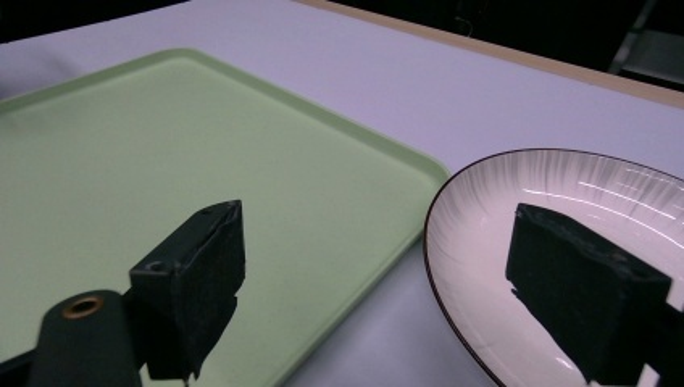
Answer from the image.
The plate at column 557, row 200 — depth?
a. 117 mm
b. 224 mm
b
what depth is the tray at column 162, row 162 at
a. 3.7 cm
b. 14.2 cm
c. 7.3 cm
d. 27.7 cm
d
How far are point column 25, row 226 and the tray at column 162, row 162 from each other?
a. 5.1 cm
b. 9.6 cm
b
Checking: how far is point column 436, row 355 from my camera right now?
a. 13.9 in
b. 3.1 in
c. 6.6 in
c
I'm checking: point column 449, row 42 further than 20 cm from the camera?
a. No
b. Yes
b
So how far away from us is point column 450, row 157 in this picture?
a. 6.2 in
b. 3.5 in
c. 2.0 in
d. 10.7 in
d
